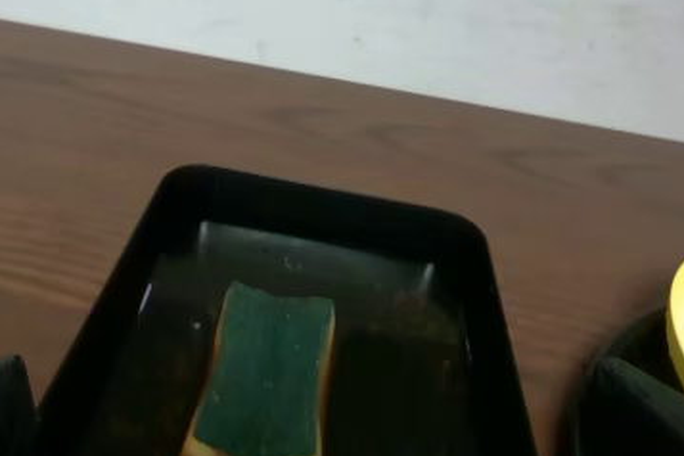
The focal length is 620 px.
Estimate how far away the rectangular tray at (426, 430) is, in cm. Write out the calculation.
Actual size ≈ 19.4 cm
Edges: (76, 340), (507, 338)
Size in pixels = √((507 − 76)² + (340 − 338)²) = 431 px
Distance = focal length × actual size / size in pixels = 620 × 19.4 / 431 = 27.9 cm
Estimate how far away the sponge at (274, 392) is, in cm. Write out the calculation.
Actual size ≈ 5.2 cm
Edges: (207, 380), (322, 401)
Size in pixels = √((322 − 207)² + (401 − 380)²) = 117 px
Distance = focal length × actual size / size in pixels = 620 × 5.2 / 117 = 27.6 cm
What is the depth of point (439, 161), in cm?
50.3
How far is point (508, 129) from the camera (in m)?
0.579
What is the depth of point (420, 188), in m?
0.464
